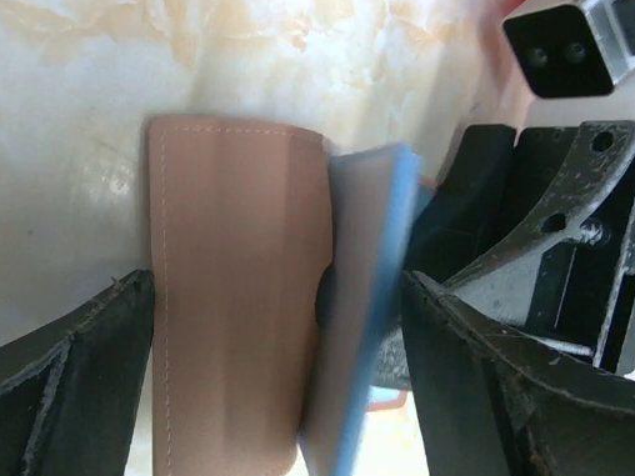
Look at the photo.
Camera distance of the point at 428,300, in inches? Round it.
5 inches
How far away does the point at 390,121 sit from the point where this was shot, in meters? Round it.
0.22 meters
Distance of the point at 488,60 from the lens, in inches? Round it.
10 inches
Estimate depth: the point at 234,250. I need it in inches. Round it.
6 inches
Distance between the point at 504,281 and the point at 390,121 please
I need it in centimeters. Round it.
8 centimeters
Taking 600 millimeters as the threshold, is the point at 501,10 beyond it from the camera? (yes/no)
No
